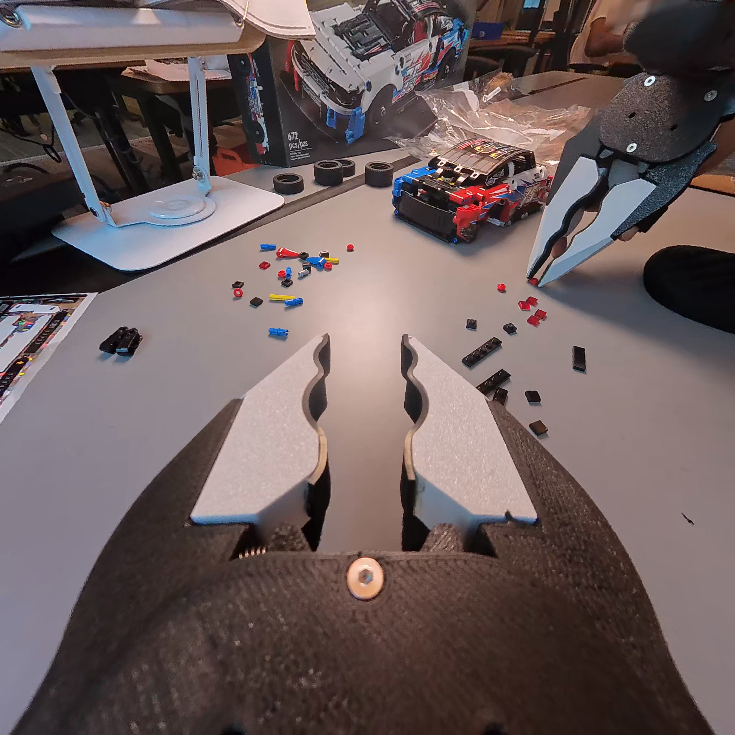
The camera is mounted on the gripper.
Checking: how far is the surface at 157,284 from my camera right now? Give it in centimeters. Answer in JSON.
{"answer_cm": 28.7}

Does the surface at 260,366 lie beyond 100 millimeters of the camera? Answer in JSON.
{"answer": true}

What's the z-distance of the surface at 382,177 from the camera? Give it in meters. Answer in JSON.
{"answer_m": 0.452}

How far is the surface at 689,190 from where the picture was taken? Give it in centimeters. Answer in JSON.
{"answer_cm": 49.5}

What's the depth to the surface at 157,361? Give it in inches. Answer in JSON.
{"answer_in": 8.9}

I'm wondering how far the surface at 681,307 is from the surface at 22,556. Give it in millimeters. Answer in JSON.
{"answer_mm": 483}

